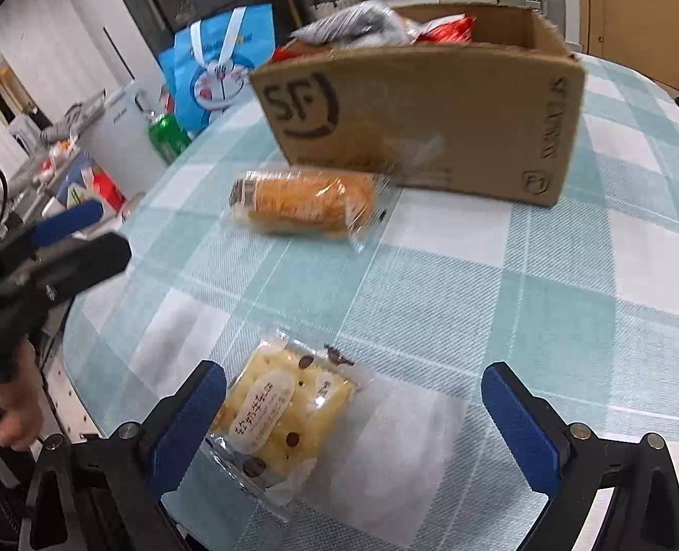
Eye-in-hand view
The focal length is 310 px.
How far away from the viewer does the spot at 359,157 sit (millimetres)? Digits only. 220
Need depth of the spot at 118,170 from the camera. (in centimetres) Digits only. 53.9
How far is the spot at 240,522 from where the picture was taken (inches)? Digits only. 5.2
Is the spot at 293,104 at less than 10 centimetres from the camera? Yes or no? no
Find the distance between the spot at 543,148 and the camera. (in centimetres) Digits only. 14.5
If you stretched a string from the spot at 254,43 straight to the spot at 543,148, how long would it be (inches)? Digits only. 25.8
